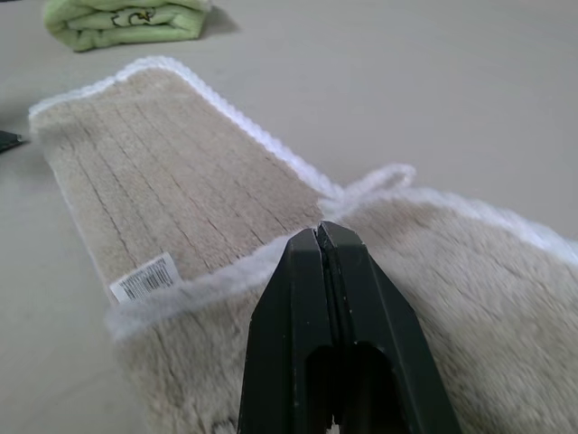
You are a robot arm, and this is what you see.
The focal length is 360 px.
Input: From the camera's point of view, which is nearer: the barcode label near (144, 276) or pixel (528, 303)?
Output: Pixel (528, 303)
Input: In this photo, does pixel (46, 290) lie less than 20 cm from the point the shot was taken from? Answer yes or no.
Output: Yes
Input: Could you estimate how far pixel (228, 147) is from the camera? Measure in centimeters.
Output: 19 cm
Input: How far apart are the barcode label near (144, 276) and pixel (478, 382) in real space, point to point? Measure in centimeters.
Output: 10 cm
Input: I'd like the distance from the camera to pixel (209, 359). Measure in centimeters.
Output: 8 cm
